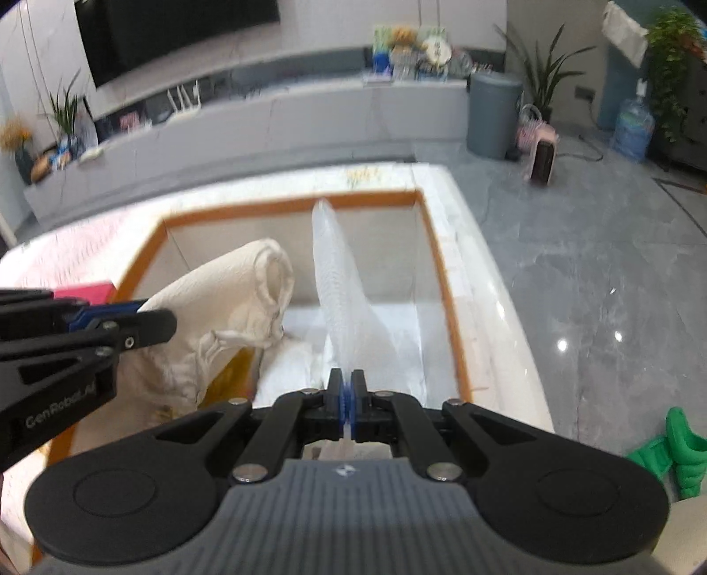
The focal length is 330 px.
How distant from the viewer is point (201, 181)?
148.2 centimetres

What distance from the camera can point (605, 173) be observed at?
4.054ft

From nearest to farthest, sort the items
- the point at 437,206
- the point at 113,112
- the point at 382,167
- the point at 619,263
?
the point at 437,206, the point at 382,167, the point at 619,263, the point at 113,112

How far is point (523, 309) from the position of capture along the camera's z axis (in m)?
0.773

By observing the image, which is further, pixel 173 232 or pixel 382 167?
pixel 382 167

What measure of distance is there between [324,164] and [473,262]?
1246 mm

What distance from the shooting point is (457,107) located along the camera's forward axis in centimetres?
132.7

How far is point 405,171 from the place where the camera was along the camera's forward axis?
1.511 feet

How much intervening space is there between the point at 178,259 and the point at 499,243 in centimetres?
93.3

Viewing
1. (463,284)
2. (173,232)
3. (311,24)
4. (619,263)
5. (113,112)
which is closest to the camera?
(173,232)

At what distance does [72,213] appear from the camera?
1610 mm

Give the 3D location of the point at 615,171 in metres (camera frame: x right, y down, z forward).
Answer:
(1.434, -0.690, 1.256)

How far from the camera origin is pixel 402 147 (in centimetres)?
144.9

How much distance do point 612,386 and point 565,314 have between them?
9.28 inches

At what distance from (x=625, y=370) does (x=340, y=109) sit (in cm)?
150.4

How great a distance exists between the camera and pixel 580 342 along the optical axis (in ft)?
2.241

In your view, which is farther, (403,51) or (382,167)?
(403,51)

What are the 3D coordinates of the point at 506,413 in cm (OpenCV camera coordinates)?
(11.7, 8.6, 21.9)

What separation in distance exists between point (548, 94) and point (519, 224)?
0.970m

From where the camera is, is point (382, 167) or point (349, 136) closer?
point (382, 167)

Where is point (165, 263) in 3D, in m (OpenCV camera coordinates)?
(-0.147, -0.028, 0.234)

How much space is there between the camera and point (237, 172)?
4.843 feet

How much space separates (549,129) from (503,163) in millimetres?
290
